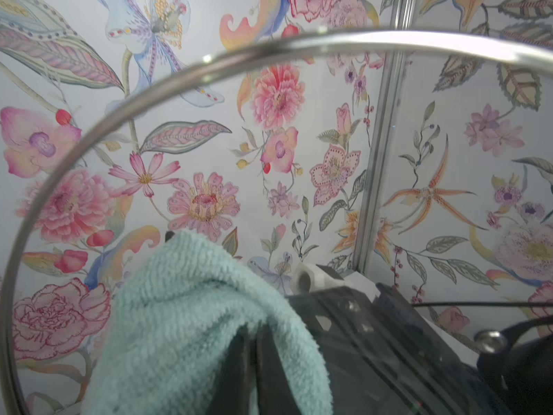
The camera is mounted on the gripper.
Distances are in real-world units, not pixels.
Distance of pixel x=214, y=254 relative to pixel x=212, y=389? 4.1 cm
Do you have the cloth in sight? Yes
